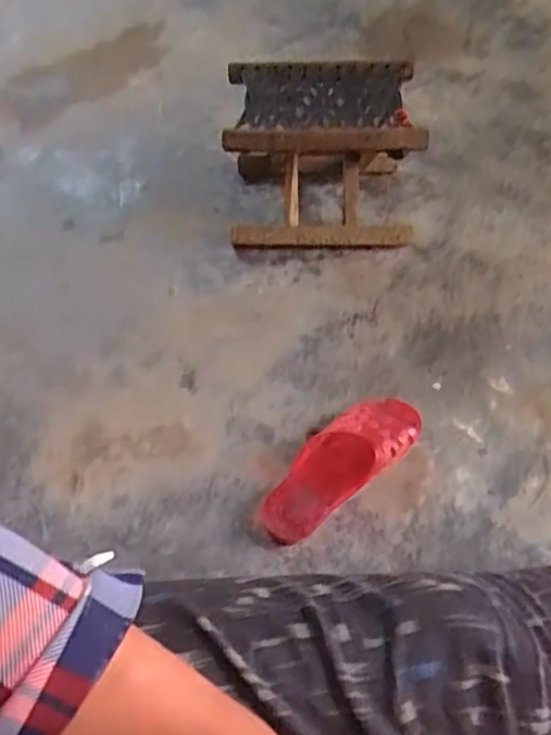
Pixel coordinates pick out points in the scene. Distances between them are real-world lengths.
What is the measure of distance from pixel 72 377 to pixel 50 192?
545 mm

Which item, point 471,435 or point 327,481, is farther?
point 471,435

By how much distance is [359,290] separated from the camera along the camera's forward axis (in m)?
1.008

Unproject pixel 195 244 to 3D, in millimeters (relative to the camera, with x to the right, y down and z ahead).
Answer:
(-129, -198, 1111)

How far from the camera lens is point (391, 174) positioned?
3.825ft

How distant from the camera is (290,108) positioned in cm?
98.1

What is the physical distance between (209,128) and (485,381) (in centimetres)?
72.3

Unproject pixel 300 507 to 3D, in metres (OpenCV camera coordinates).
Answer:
(0.028, 0.156, 0.765)

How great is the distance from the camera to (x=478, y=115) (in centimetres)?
126.6

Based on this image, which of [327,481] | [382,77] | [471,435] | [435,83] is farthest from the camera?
[435,83]

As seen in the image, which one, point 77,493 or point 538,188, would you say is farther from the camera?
point 538,188

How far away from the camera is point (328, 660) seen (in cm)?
34.7

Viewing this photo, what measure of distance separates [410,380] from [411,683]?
1.922ft

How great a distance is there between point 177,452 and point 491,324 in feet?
1.521

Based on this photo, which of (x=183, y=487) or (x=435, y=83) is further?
(x=435, y=83)

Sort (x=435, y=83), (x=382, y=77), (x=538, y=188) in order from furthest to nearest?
1. (x=435, y=83)
2. (x=538, y=188)
3. (x=382, y=77)

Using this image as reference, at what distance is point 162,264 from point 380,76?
426mm

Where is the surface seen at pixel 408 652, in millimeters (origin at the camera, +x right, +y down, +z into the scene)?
(69, 148, 352)

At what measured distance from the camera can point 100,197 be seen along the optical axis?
3.996 feet

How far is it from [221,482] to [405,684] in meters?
0.490

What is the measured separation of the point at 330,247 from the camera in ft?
3.460

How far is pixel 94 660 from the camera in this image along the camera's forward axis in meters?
0.267

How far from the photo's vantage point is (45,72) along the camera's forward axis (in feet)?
4.648
